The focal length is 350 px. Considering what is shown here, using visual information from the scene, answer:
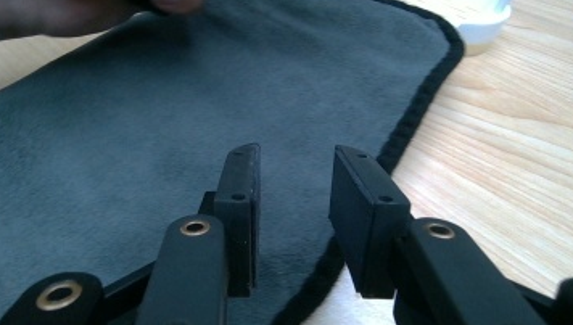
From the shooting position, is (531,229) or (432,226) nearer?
(432,226)

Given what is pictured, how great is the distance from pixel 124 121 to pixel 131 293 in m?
0.131

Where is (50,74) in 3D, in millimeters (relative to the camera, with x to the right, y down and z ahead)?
(-131, -49, 187)

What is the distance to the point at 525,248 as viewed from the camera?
0.525 feet

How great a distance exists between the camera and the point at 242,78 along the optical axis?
0.669 ft

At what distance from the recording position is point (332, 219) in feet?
0.357

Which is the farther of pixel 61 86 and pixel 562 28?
pixel 562 28

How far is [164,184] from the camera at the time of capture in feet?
0.506

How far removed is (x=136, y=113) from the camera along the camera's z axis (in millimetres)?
179

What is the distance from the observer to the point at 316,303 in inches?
5.13

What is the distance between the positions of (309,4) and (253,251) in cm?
20.8

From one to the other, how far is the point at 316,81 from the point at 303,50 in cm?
2.9

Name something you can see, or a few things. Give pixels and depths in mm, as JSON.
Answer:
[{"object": "black hem", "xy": [411, 121], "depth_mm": 185}]

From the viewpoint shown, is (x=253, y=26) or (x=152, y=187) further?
(x=253, y=26)

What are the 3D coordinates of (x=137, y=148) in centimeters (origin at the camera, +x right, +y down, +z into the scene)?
(-7.2, -0.7, 16.5)

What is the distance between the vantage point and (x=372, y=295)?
8.5cm

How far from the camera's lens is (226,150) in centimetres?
17.1

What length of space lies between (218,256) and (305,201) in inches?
3.62
